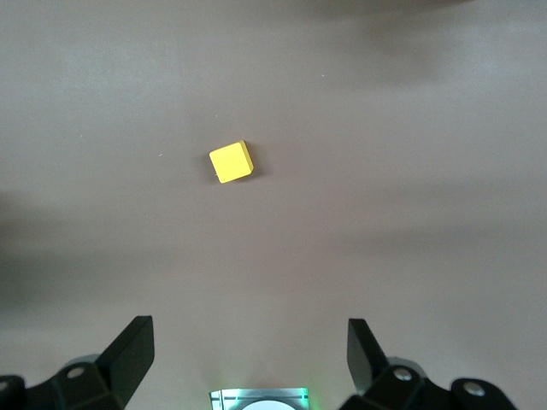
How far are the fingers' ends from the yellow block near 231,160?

0.354 metres.

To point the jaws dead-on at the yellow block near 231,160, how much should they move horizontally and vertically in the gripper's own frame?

0.052 metres left, 0.090 metres up.

